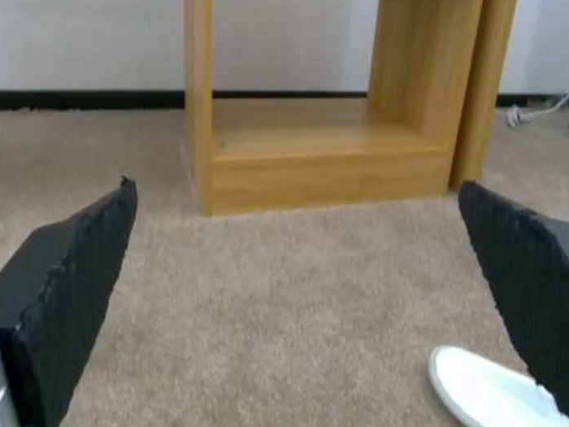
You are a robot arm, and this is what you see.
Q: Find the distance between pixel (x=536, y=102) and the camera.
A: 191.0 cm
Q: whats closer to the camera pixel (x=232, y=412) or pixel (x=154, y=274)
A: Pixel (x=232, y=412)
Q: For this image, determine the depth of pixel (x=309, y=405).
A: 48.2 cm
Q: distance from pixel (x=535, y=221) to pixel (x=521, y=93)?
A: 210.1 cm
Q: Is pixel (x=521, y=93) or is pixel (x=50, y=48) the farther one from the camera?
A: Pixel (x=521, y=93)
